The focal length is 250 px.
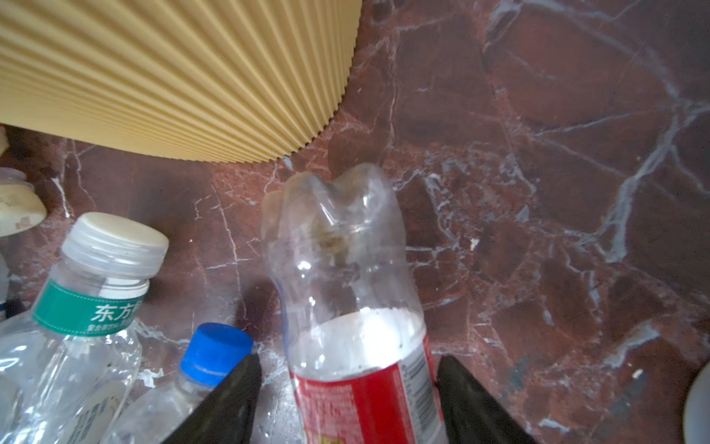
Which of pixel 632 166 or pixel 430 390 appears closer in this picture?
pixel 430 390

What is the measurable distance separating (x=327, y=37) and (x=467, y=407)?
0.424 feet

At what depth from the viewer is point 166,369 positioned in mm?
157

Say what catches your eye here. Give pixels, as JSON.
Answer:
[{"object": "red-labelled bottle", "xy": [346, 269]}]

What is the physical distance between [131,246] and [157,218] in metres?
0.04

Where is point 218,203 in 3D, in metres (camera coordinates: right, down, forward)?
(-0.078, -0.012, 0.153)

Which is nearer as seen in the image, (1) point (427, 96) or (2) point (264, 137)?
(2) point (264, 137)

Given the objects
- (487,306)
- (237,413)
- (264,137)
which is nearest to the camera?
(237,413)

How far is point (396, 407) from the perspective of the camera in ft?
0.26

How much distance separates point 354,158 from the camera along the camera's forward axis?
0.14 m

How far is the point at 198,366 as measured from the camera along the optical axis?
11.7cm

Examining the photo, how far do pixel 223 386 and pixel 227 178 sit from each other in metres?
0.11

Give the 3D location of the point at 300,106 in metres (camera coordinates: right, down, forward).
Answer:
(-0.020, -0.048, 0.109)

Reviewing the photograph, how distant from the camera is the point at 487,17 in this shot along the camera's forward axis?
0.14 meters

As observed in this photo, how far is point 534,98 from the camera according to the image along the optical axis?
0.13m

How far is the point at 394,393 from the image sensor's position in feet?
0.26

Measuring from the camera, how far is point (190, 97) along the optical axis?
0.08 meters

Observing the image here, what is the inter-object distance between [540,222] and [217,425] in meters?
0.16
